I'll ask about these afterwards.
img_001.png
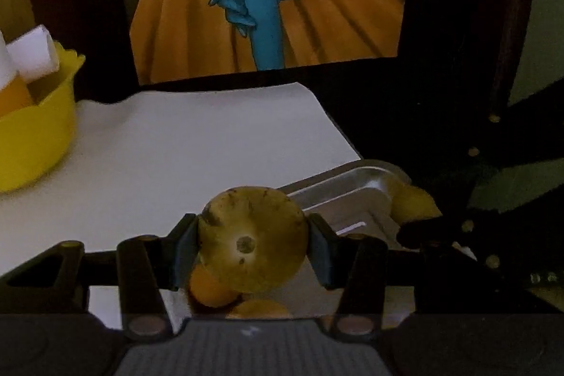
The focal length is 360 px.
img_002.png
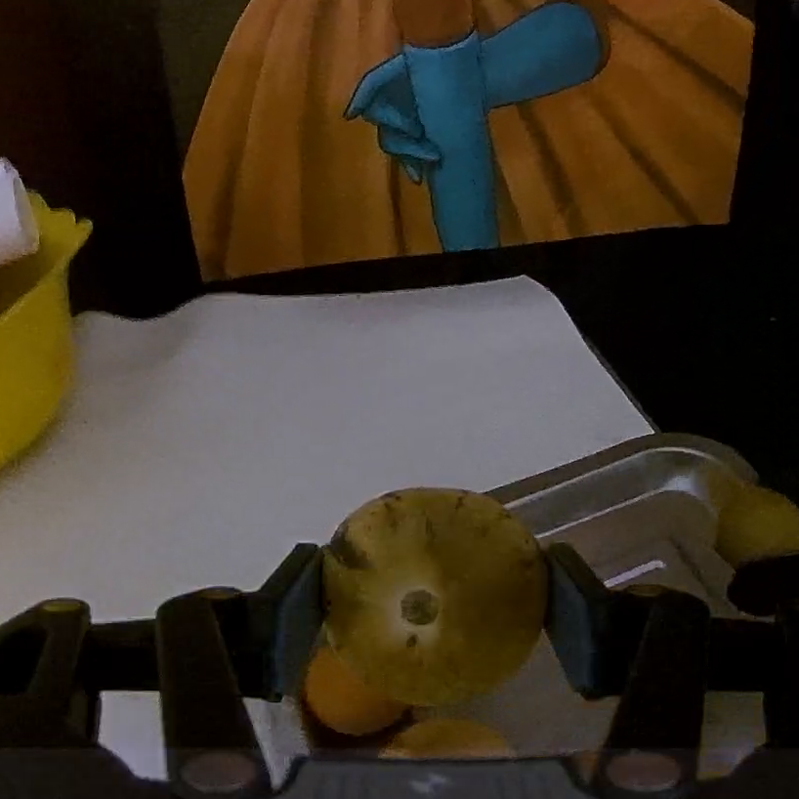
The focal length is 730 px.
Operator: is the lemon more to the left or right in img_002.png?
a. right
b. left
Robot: a. right
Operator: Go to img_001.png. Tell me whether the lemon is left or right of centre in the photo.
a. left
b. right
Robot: b. right
